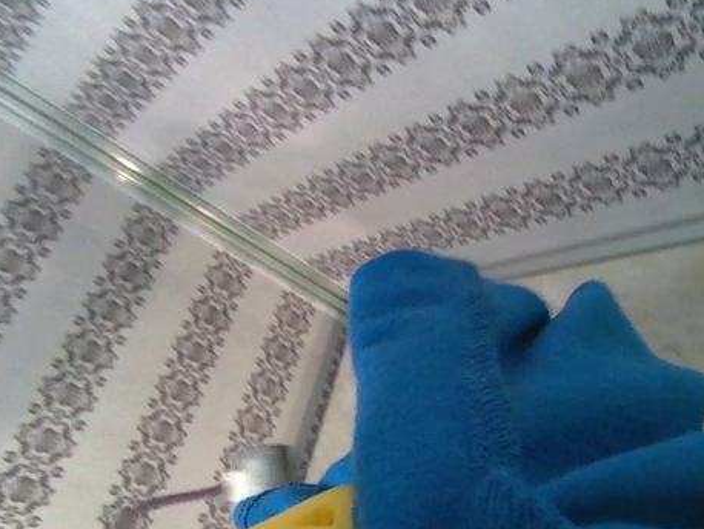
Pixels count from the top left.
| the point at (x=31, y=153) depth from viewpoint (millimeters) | 783 |
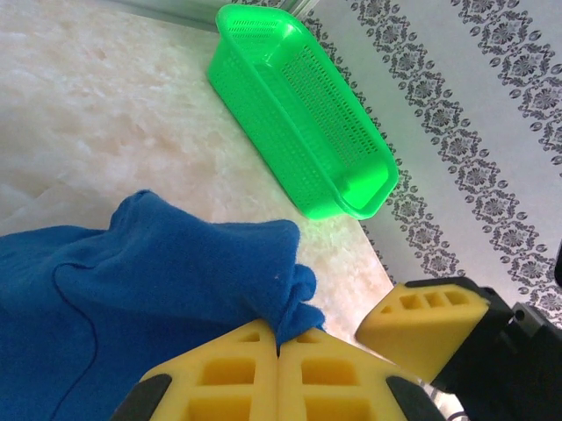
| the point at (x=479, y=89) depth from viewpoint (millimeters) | 559 |
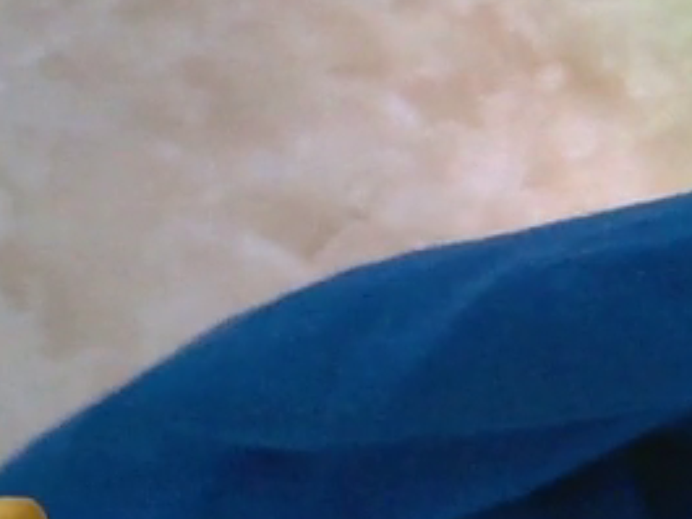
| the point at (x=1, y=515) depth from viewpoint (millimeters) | 94 |
